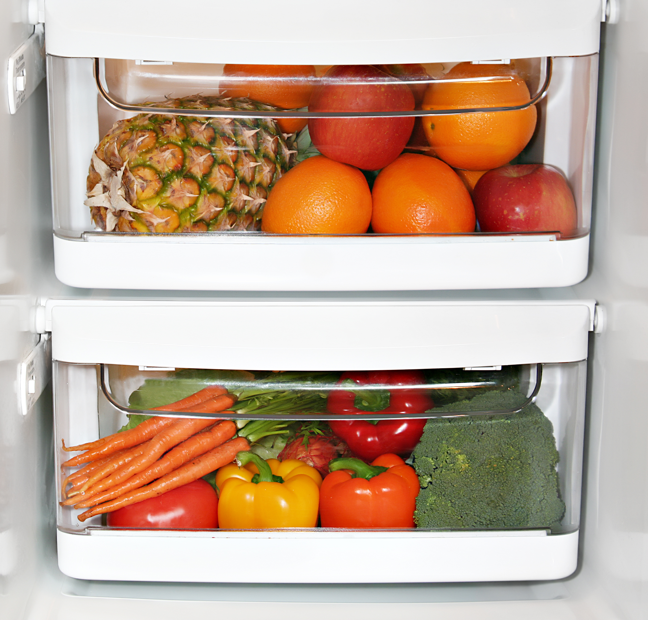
Q1. How far is the red tomato at (172, 509) from me, looking through this camera? A rough figure will do.
A1. 73 cm.

Q2. Tell me how far into the scene the orange at (478, 127) sits, measured from the camera. A rough figure will do.
A2. 69 cm.

Q3. What distance is the point at (411, 421) from the camera at? A rough figure will do.
A3. 73 cm.

Q4. Range to the carrot bunch at (152, 455)? A rough figure will do.
A4. 73 cm.

Q5. Under 170 cm from the camera, the broccoli at (488, 467)? (yes/no)
A5. Yes.

Q6. What is the true 3D distance from the broccoli at (488, 467) to the carrot at (141, 428)? A rough figure will do.
A6. 27 cm.

Q7. Judging from the image, how far is the pineapple at (187, 171) from the red tomato at (172, 509)? A rough figure will do.
A7. 26 cm.

Q8. The carrot at (141, 428) is how far from the camera? A rough figure will do.
A8. 73 cm.

